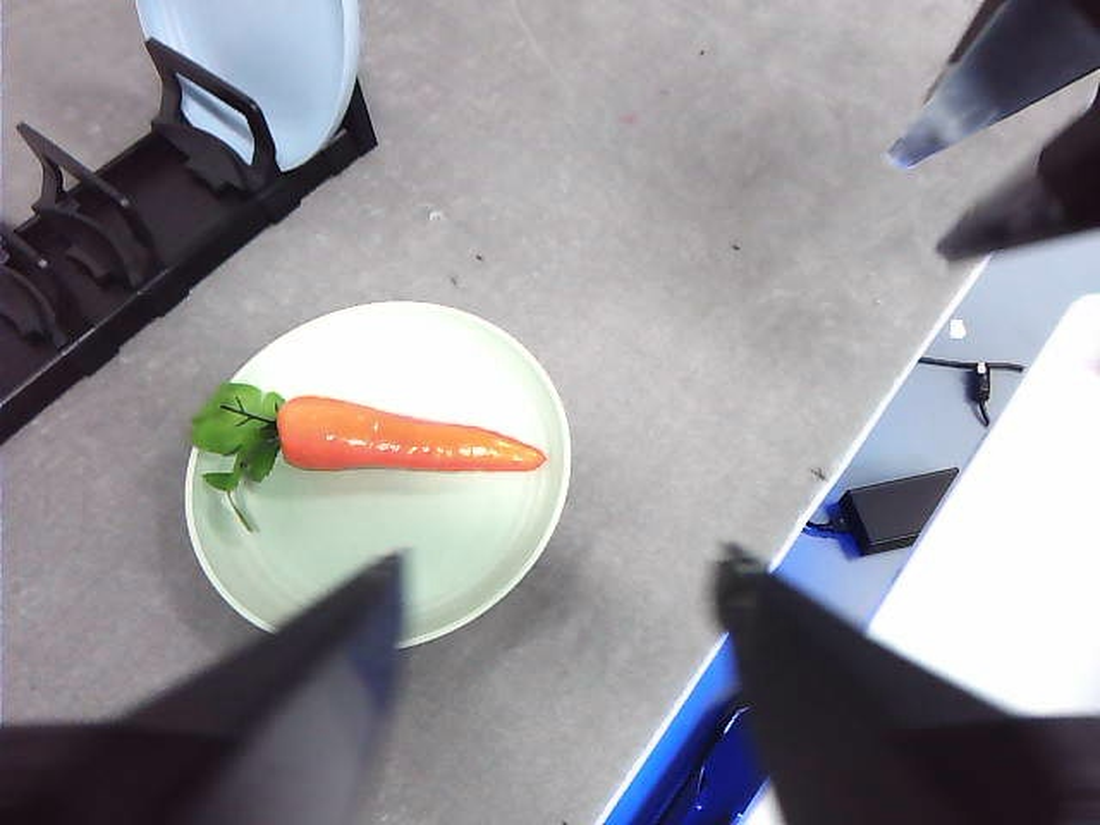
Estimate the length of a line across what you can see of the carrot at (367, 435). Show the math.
Real size ≈ 13.1 cm
Endpoints: (279, 430), (530, 446)
Apparent size = √((530 − 279)² + (446 − 430)²) = 252 px
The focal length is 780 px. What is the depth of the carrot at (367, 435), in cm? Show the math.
Depth = focal length × real size / apparent size = 780 × 13.1 / 252 = 40.5 cm
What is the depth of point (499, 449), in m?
0.423
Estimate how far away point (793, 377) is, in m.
0.454
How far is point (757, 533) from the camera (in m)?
0.412
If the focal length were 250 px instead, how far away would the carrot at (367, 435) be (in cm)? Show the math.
Depth = focal length × real size / apparent size = 250 × 13.1 / 252 = 13.0 cm
